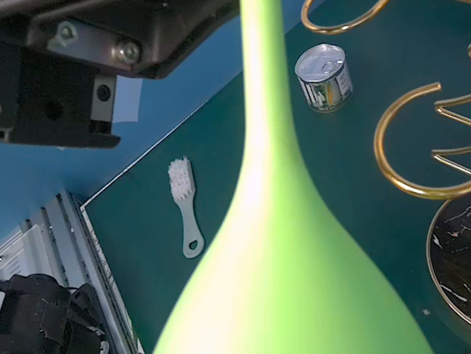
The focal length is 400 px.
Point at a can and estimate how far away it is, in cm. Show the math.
Position in the image: (321, 64)
Edge pixels: (316, 46), (330, 111)
Apparent span = sqrt((330 - 316)**2 + (111 - 46)**2) = 66 px
Physical span ~ 9.4 cm
Distance from the camera = focal length * physical span / apparent span = 400 * 9.4 / 66 = 57.0 cm
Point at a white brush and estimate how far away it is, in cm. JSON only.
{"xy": [182, 186], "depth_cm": 60.9}
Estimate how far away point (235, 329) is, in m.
0.07
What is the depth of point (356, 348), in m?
0.06
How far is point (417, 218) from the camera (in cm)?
46.5
